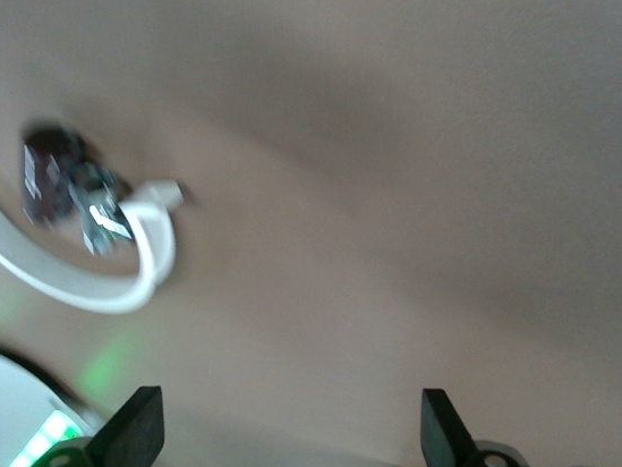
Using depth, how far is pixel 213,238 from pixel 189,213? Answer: 0.8 in
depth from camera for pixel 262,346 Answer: 13.2 in
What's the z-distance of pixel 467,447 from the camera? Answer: 4.5 in
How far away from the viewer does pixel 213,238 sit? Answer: 10.9 in
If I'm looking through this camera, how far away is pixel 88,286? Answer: 13.5 in
